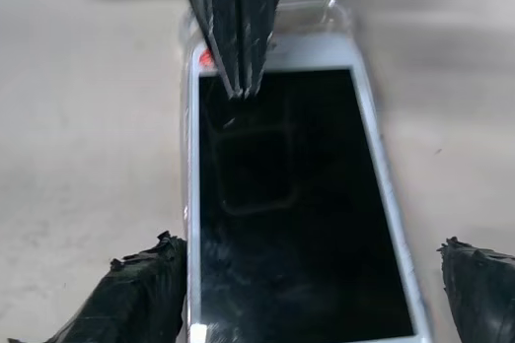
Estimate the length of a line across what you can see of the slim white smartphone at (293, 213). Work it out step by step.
Physical size ≈ 5.6 cm
Edge pixels: (186, 228), (396, 200)
Size in the image = sqrt((396 - 186)^2 + (228 - 200)^2) = 212 px
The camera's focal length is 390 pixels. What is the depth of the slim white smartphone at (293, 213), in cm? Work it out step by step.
Distance from the camera = focal length * physical size / size in the image = 390 * 5.6 / 212 = 10.3 cm
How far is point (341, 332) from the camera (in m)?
0.091
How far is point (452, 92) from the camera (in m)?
0.126
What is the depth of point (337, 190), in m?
0.106
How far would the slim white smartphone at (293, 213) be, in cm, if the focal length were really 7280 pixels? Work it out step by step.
Distance from the camera = focal length * physical size / size in the image = 7280 * 5.6 / 212 = 192.3 cm
